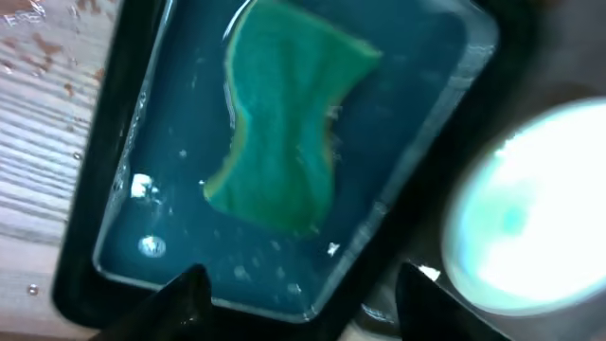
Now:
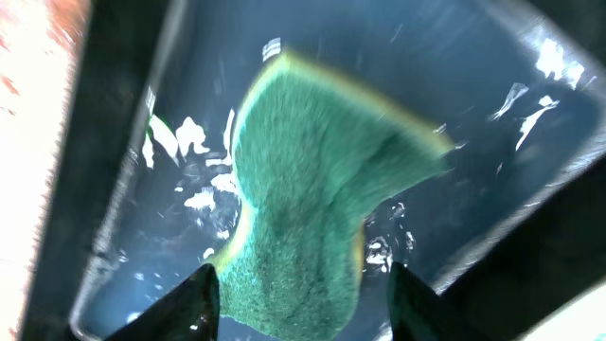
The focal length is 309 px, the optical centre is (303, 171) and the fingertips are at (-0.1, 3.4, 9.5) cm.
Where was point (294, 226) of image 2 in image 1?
[279, 122]
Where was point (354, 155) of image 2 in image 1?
[315, 55]
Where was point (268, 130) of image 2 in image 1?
[255, 41]
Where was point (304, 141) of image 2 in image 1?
[280, 49]
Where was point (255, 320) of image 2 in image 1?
[252, 210]
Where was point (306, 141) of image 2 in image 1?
[282, 49]
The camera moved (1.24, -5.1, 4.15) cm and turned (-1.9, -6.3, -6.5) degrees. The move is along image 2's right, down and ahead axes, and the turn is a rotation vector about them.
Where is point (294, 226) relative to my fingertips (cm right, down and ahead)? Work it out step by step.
Same point in image 1: (279, 122)
Lens distortion: small
With the camera's turn undone = (279, 122) rotated by (1.9, 6.3, 6.5) degrees = (319, 111)
Shift in y = 111 - 226 = -115 px
Pixels from centre = 111 - 171 = -60 px
Depth = (focal length × move down - pixels from centre × move ahead) / shift = (309 × (-5.1) - (-60) × 4.15) / (-115) = (-1575.9 - (-249)) / (-115) = -1326.9 / (-115) = 11.5 cm
Right of the camera = (x - centre x) × depth / focal length = (294 - 303) × 11.5 / 309 = -0.3 cm
Down from the camera = (y - centre y) × depth / focal length = (226 - 171) × 11.5 / 309 = 2.0 cm
From the fingertips = (right, down, depth) - fingertips = (-0.3, 2.0, 11.5) - (-0.1, 3.4, 9.5) = (-0.2, -1.4, 2.0) cm
Between the fingers? no
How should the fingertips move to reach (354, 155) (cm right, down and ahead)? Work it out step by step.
Same point in image 1: (315, 55)
Lens distortion: small
With the camera's turn undone = (315, 55) rotated by (1.9, 6.3, 6.5) degrees = (364, 46)
Shift in y = 46 - 155 = -109 px
Pixels from centre = 46 - 171 = -125 px
Depth = (focal length × move down - pixels from centre × move ahead) / shift = (309 × (-5.1) - (-125) × 4.15) / (-109) = (-1575.9 - (-518.75)) / (-109) = -1057.15 / (-109) = 9.7 cm
Right of the camera = (x - centre x) × depth / focal length = (354 - 303) × 9.7 / 309 = 1.6 cm
Down from the camera = (y - centre y) × depth / focal length = (155 - 171) × 9.7 / 309 = -0.5 cm
From the fingertips = (right, down, depth) - fingertips = (1.6, -0.5, 9.7) - (-0.1, 3.4, 9.5) = (1.7, -3.9, 0.2) cm
Between the fingers? no
